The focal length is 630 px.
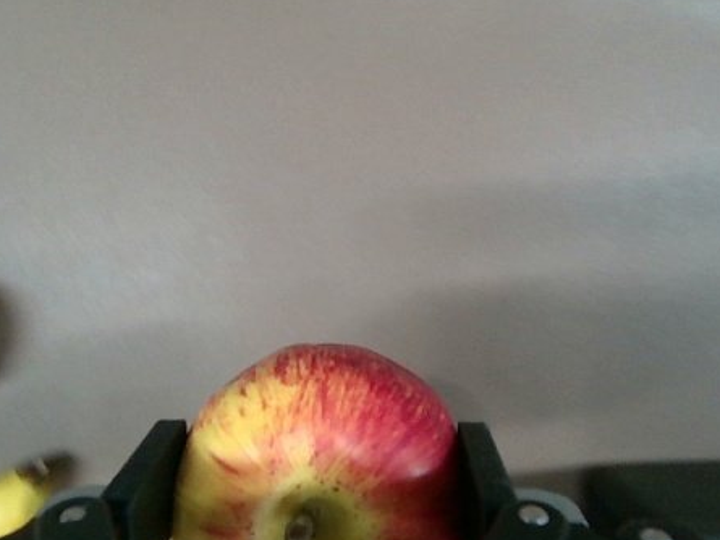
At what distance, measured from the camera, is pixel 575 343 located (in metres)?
0.332

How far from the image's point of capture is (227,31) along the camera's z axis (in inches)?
12.75

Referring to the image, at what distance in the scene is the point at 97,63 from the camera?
1.063 feet

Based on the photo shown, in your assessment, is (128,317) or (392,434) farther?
(128,317)

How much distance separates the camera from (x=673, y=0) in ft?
1.067

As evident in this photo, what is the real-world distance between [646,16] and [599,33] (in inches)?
1.06

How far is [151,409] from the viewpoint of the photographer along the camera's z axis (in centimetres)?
33.3

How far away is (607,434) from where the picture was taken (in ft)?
1.098

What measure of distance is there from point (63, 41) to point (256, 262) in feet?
0.512

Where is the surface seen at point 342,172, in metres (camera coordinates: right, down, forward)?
(-0.009, -0.052, 0.328)

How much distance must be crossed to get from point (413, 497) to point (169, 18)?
0.933 feet

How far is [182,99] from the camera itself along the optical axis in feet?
1.067

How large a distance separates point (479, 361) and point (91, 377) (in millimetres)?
204

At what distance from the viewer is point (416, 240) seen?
33.0 centimetres

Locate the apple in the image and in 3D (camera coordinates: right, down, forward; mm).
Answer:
(319, 476), at (-9, 43, 134)

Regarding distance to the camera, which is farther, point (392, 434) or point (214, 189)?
point (214, 189)

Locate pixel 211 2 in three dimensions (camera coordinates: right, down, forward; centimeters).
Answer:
(-7.9, -14.2, 32.3)

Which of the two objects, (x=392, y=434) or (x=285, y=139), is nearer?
(x=392, y=434)
